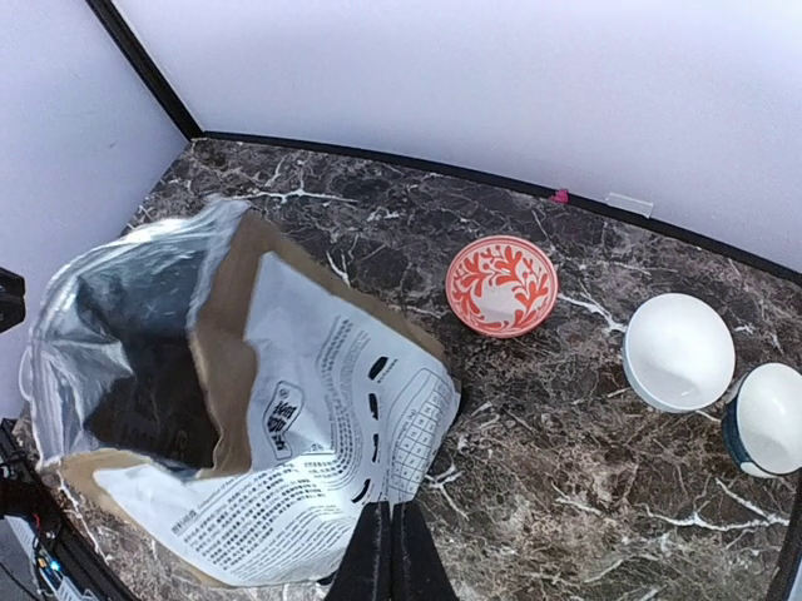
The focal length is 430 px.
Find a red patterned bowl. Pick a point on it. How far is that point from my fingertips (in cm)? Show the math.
Where the fingertips would meet: at (390, 519), depth: about 9.4 cm
Red patterned bowl: at (503, 278), depth: about 46.6 cm
Forward = object depth - fingertip depth = 46.6 - 9.4 = 37.2 cm
Right of the fingertips: about 12.6 cm
Down from the fingertips: about -7.7 cm
Distance = sqrt(forward^2 + right^2 + down^2) = sqrt(37.2^2 + 12.6^2 + (-7.7)^2) = 40.0 cm
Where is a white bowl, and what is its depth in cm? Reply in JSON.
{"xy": [678, 341], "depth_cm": 37.0}
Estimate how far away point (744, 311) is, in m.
0.39
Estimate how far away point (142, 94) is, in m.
0.69
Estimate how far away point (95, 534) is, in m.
0.44
